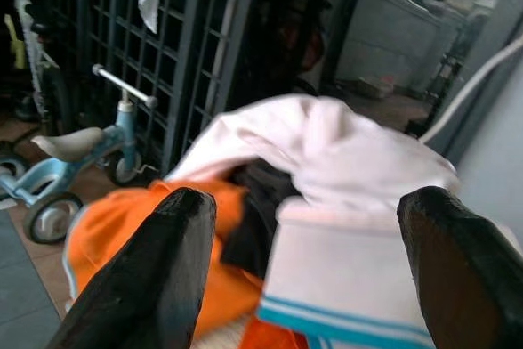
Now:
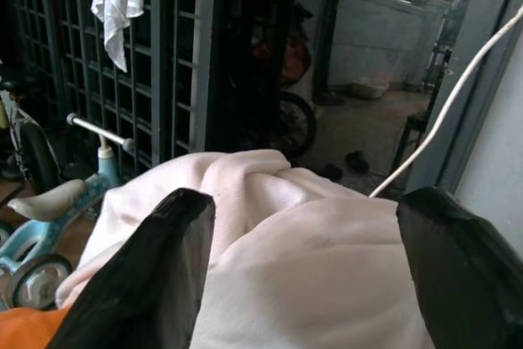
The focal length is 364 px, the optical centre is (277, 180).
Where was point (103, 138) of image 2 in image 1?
[126, 92]
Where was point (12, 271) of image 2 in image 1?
[29, 202]
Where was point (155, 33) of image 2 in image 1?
[191, 0]
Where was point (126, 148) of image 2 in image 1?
[149, 105]
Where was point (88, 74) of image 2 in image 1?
[114, 29]
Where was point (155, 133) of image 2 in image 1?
[175, 95]
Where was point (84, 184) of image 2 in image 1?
[103, 133]
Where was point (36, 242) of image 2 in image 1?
[52, 180]
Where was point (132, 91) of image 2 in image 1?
[158, 52]
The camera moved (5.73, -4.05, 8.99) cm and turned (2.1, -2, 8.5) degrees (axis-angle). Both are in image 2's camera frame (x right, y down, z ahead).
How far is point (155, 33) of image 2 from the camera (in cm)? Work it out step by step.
Match in image 1: (191, 0)
Lens distortion: small
With the camera's turn undone = (191, 0) rotated by (-2.1, 2, -8.5) degrees = (182, 31)
Shift in x = 182 - 155 = 27 px
Pixels from centre = 182 - 277 = -95 px
Depth = (focal length * move right - pixels from centre * move ahead) / shift = (364 * 5.73 - (-95) * 8.99) / 27 = (2085.72 - (-854.05)) / 27 = 2939.77 / 27 = 108.9 cm
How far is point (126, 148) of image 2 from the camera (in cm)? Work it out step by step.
Match in image 1: (149, 105)
Lens distortion: small
With the camera's turn undone = (149, 105) rotated by (-2.1, 2, -8.5) degrees = (155, 138)
Shift in x = 155 - 126 = 29 px
Pixels from centre = 155 - 277 = -122 px
Depth = (focal length * move right - pixels from centre * move ahead) / shift = (364 * 5.73 - (-122) * 8.99) / 29 = (2085.72 - (-1096.78)) / 29 = 3182.5 / 29 = 109.7 cm
